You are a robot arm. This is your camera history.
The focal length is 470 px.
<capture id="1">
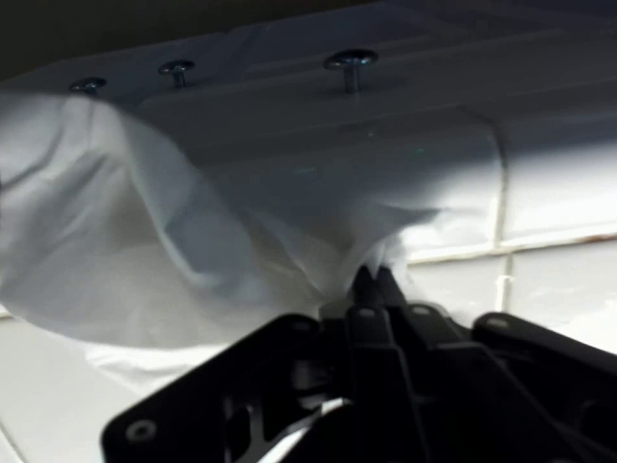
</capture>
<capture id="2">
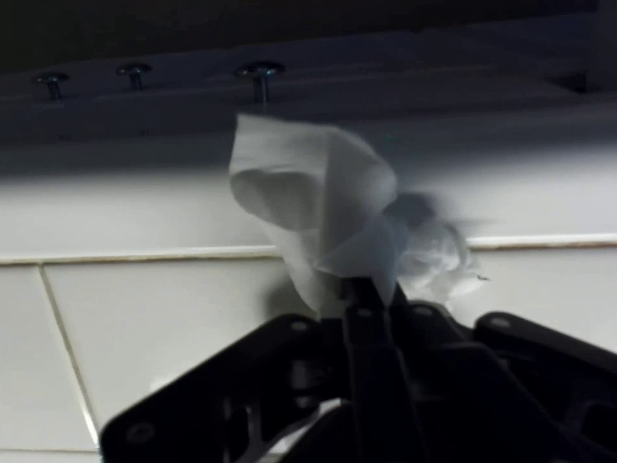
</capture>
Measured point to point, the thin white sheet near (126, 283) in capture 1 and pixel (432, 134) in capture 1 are 116 millimeters apart.
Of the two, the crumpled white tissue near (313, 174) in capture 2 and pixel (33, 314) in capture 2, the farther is pixel (33, 314) in capture 2.
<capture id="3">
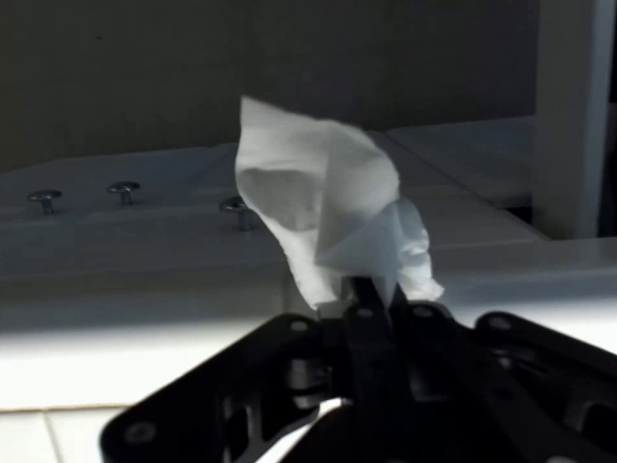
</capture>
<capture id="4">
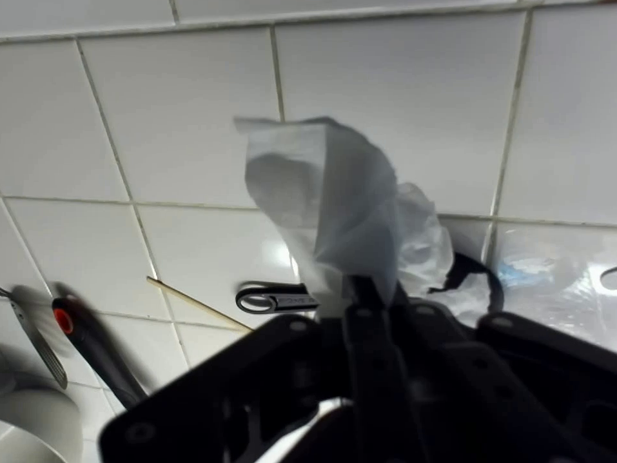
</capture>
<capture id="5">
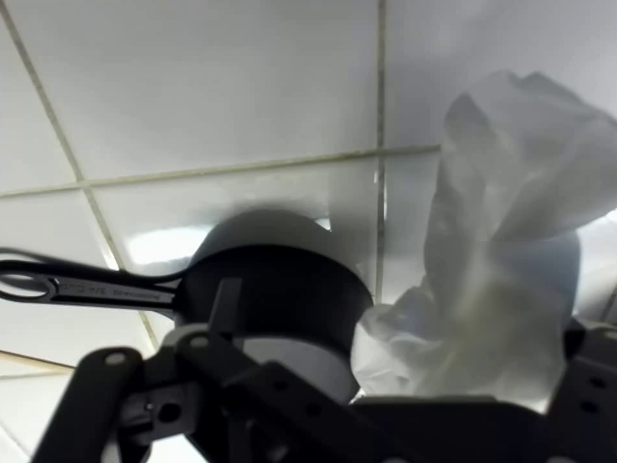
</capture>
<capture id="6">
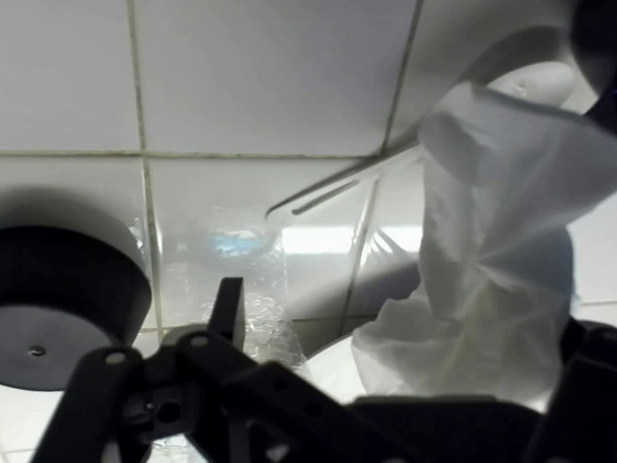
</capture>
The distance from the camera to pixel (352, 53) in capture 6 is 197 millimeters.
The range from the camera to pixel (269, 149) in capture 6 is 215 millimeters.
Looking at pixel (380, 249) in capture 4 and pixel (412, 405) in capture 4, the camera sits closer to pixel (412, 405) in capture 4.
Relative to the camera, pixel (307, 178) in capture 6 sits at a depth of 228 millimeters.
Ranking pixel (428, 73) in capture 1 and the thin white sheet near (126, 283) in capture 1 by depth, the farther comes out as pixel (428, 73) in capture 1.
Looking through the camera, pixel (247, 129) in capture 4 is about 256 millimeters away.
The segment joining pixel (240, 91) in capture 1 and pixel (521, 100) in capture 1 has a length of 202 millimeters.
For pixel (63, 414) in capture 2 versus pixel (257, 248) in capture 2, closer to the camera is pixel (257, 248) in capture 2.
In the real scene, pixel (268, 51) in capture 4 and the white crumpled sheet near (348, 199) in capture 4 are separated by 114 millimeters, point to point.
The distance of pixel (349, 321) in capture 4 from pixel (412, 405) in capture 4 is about 38 millimeters.
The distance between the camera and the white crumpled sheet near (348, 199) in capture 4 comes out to 155 millimeters.
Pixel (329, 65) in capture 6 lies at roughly 198 millimeters from the camera.
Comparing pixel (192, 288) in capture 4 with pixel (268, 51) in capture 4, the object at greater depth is pixel (192, 288) in capture 4.
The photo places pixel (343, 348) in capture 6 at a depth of 276 millimeters.
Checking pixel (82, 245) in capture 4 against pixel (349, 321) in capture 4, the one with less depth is pixel (349, 321) in capture 4.
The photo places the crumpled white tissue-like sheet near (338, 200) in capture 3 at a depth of 147 millimeters.
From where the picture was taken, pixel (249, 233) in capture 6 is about 241 millimeters away.
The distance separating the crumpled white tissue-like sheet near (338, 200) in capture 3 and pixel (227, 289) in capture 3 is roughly 68 millimeters.
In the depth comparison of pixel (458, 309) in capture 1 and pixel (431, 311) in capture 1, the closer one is pixel (431, 311) in capture 1.
